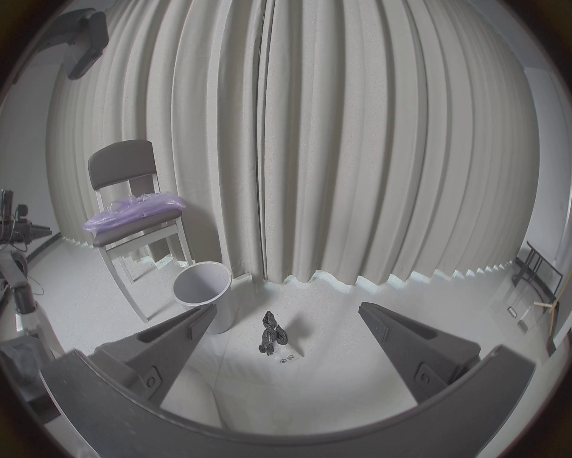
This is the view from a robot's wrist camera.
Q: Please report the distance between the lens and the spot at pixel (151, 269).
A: 32.7 inches
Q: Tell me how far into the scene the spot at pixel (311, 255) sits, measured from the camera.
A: 29.5 inches
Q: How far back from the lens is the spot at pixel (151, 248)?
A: 32.0 inches
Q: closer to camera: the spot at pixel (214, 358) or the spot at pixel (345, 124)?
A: the spot at pixel (214, 358)
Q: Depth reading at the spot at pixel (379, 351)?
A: 17.6 inches
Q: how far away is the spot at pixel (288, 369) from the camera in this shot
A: 16.7 inches
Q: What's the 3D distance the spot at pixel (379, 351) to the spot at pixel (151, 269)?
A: 53.7 inches
